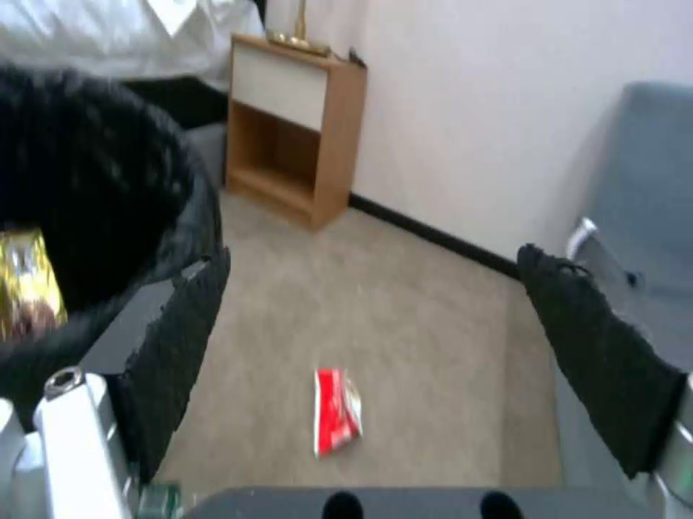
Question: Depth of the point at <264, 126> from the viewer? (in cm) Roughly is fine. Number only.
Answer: 149

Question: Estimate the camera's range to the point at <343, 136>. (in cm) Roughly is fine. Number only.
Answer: 132

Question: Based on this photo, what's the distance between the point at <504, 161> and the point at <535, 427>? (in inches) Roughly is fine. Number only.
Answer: 29

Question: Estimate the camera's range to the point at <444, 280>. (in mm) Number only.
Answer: 1222

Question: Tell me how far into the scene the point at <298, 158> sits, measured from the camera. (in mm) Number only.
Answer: 1572

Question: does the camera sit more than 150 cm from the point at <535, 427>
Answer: No

